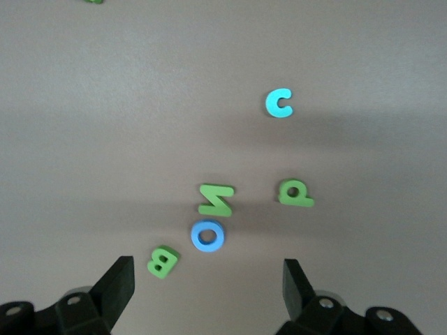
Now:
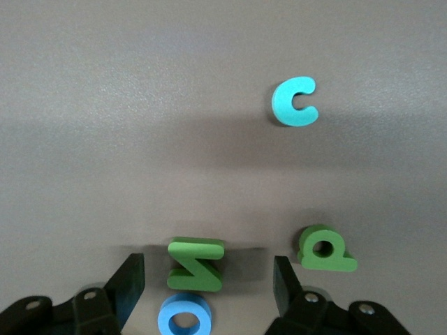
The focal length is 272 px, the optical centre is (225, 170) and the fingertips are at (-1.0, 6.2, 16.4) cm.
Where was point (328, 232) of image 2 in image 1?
[297, 182]
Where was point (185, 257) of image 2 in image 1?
[209, 194]
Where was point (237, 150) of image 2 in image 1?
[243, 130]
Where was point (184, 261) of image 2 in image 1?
[209, 196]
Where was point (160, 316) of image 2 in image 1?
[193, 231]
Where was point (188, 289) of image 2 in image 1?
[210, 214]
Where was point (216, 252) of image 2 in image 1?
[228, 192]
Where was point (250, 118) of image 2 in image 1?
[252, 111]
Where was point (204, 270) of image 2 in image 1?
[221, 202]
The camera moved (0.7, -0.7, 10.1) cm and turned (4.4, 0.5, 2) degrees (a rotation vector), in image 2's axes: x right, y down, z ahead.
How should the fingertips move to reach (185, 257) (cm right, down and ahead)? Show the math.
Same point in image 1: (209, 194)
Lens distortion: small
With the camera's turn undone = (209, 194) rotated by (-4.4, -0.5, -2) degrees = (208, 216)
Disparity in y = 216 - 257 = -41 px
Pixels from centre = 216 - 170 = 46 px
Depth = (focal length * move down - pixels from centre * move ahead) / disparity = (272 * (-0.7) - 46 * 10.1) / (-41) = (-190.4 - 464.6) / (-41) = -655 / (-41) = 16.0 cm
Right of the camera = (x - centre x) * depth / focal length = (185 - 225) * 16.0 / 272 = -2.4 cm
Down from the camera = (y - centre y) * depth / focal length = (257 - 170) * 16.0 / 272 = 5.1 cm
From the fingertips = (right, down, depth) - fingertips = (-2.4, 5.1, 16.0) - (-1.0, 6.2, 16.4) = (-1.4, -1.1, -0.4) cm
Between the fingers? maybe
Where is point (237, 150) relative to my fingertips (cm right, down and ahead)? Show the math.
Same point in image 1: (243, 130)
Lens distortion: small
With the camera's turn undone = (243, 130) rotated by (-4.4, -0.5, -2) degrees = (239, 151)
Disparity in x = 239 - 237 = 2 px, too small to triangulate
Depth by eye: about 15.0 cm
Right of the camera = (x - centre x) * depth / focal length = (237 - 225) * 15.0 / 272 = 0.7 cm
Down from the camera = (y - centre y) * depth / focal length = (150 - 170) * 15.0 / 272 = -1.1 cm
From the fingertips = (right, down, depth) - fingertips = (0.7, -1.1, 15.0) - (-1.0, 6.2, 16.4) = (1.7, -7.3, -1.4) cm
Between the fingers? no
